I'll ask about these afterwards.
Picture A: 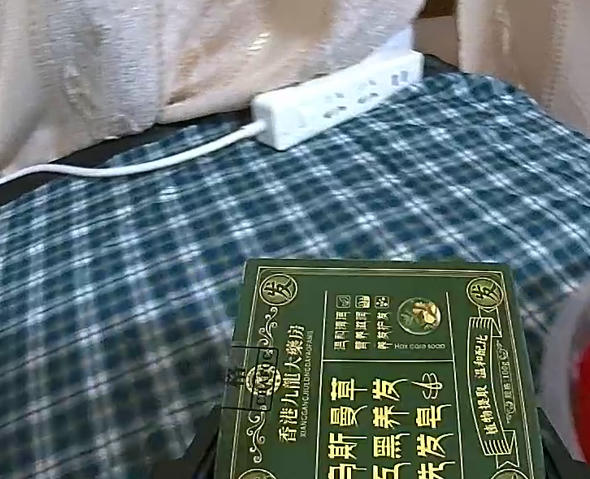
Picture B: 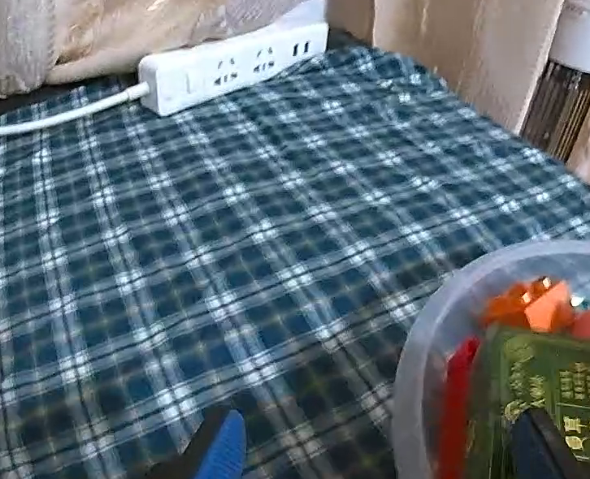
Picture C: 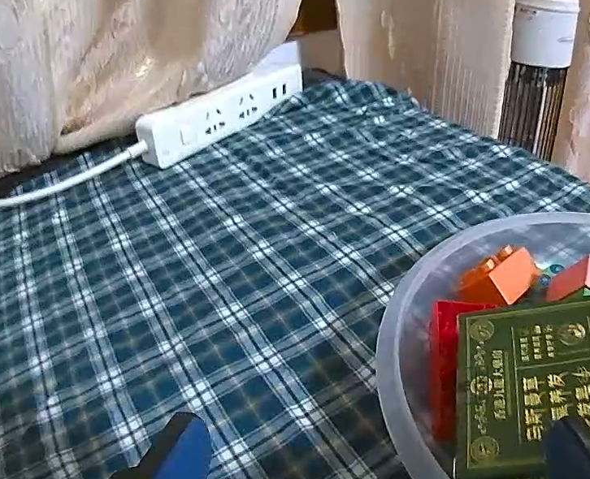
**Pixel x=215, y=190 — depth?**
Approximately 391 millimetres.

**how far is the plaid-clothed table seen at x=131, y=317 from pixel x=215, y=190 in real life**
Approximately 141 millimetres.

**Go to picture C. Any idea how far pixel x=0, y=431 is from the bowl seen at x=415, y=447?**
Approximately 212 millimetres.

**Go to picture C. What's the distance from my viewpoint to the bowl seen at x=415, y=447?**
Approximately 159 millimetres.

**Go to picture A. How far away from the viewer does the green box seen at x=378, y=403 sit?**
Approximately 94 millimetres.

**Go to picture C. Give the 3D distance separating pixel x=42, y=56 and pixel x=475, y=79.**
Approximately 475 millimetres.

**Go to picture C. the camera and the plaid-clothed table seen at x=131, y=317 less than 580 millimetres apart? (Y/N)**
Y.

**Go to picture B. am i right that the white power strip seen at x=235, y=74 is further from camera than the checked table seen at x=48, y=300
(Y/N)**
Y.

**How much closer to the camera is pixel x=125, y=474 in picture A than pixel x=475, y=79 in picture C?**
354 millimetres.

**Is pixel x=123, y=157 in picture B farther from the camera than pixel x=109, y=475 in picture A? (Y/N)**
Y.

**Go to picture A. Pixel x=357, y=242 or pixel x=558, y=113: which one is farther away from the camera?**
Pixel x=558, y=113.

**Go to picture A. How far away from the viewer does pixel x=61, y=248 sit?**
Approximately 354 millimetres.

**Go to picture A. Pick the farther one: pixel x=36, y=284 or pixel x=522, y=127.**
Pixel x=522, y=127.

